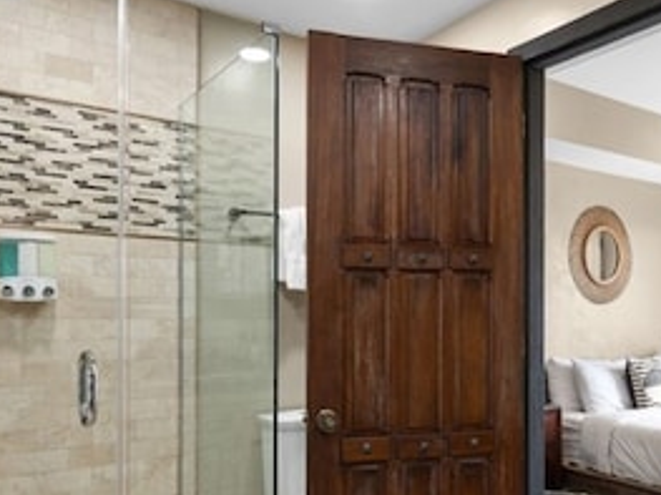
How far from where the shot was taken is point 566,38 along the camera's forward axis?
7.25 feet

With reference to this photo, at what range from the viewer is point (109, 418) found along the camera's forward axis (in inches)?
91.0

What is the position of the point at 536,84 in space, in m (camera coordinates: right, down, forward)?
(0.79, -0.60, 2.40)

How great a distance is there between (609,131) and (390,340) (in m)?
3.04

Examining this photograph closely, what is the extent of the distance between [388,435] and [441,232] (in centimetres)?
72

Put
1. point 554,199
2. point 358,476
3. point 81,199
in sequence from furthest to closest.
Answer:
point 554,199
point 81,199
point 358,476

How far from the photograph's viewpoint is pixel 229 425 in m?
2.36

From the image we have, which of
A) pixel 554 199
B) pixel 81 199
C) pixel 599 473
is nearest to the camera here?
pixel 81 199

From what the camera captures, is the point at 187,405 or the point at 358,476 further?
the point at 187,405

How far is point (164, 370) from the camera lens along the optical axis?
2.44 m

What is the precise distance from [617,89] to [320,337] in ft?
10.4

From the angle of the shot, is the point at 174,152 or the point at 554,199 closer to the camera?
the point at 174,152

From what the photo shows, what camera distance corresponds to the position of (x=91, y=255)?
7.88 ft

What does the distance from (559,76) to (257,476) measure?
3.16 meters

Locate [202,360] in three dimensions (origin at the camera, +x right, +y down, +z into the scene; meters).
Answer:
(-0.48, 0.46, 2.47)

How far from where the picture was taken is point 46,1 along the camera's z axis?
2.40 m

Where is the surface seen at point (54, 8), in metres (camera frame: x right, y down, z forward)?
(-0.96, -0.82, 2.42)

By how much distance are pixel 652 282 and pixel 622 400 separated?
1.46m

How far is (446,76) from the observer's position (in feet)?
7.36

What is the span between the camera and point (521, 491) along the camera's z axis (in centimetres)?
217

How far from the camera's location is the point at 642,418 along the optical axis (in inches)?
156

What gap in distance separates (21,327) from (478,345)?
1590mm
